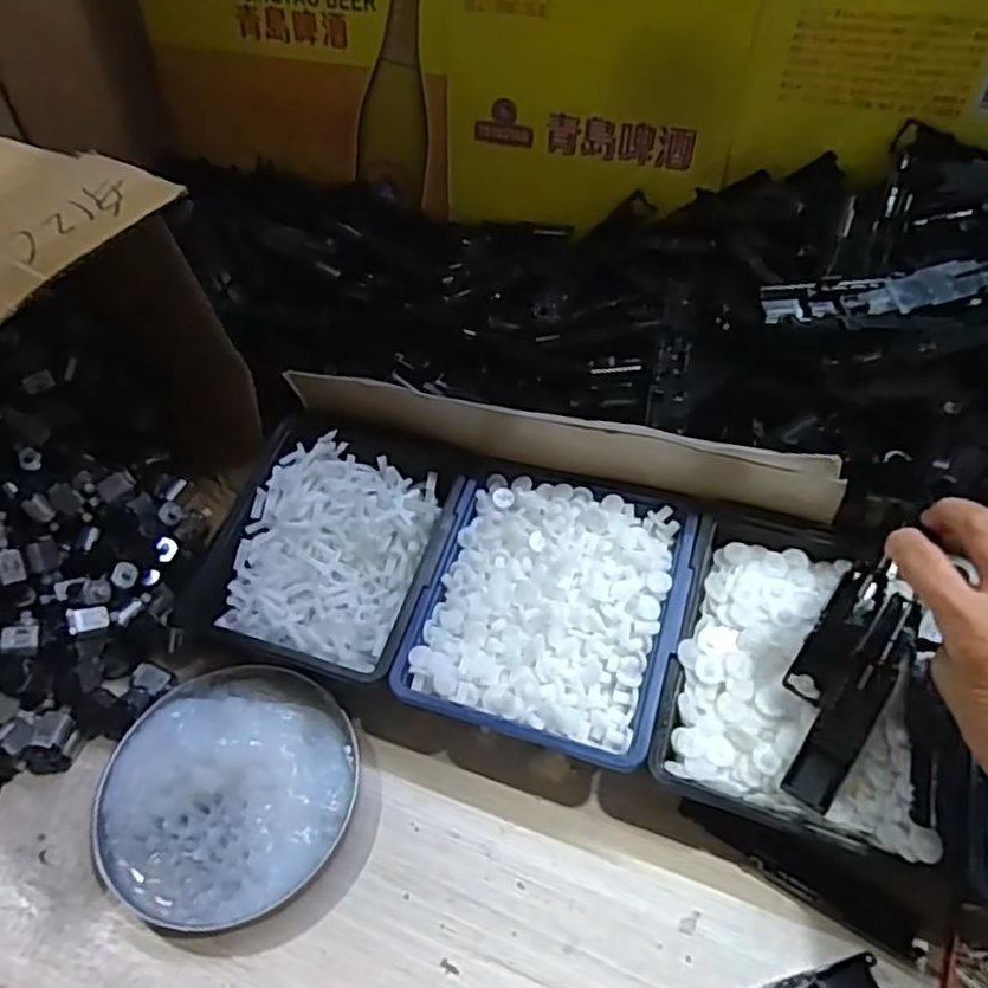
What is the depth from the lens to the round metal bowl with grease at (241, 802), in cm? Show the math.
Edge pixels: (224, 669), (224, 934)
True size across the line of sight ≈ 15.0 cm
Size in the image = 934 - 669 = 265 px
Focal length ≈ 770 px
Depth = focal length * true size / size in the image = 770 * 15.0 / 265 = 43.6 cm
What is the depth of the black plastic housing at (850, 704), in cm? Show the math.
Edge pixels: (901, 596), (797, 803)
True size across the line of sight ≈ 11.5 cm
Size in the image = sqrt((901 - 797)^2 + (803 - 596)^2) = 232 px
Depth = focal length * true size / size in the image = 770 * 11.5 / 232 = 38.2 cm
